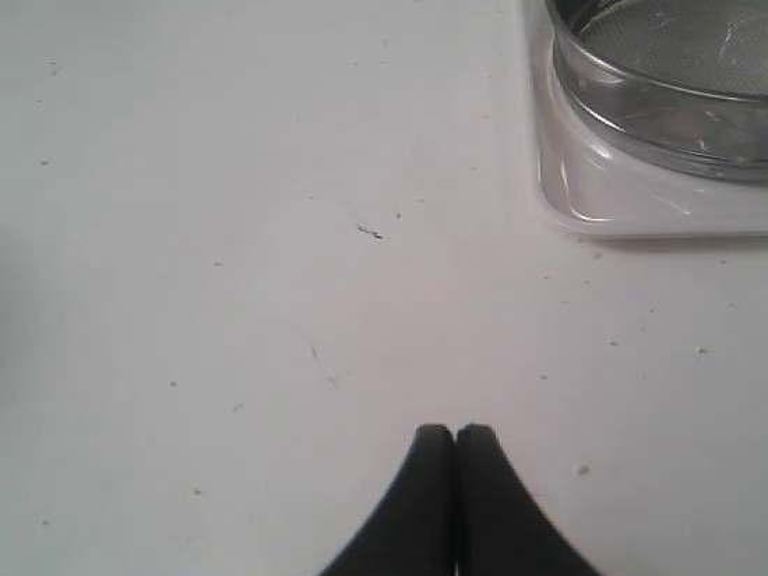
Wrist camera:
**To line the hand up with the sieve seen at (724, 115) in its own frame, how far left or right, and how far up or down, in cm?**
right by 11.3, up by 4.0

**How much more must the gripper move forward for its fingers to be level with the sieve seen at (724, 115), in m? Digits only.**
0.192

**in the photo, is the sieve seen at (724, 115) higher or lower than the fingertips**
higher

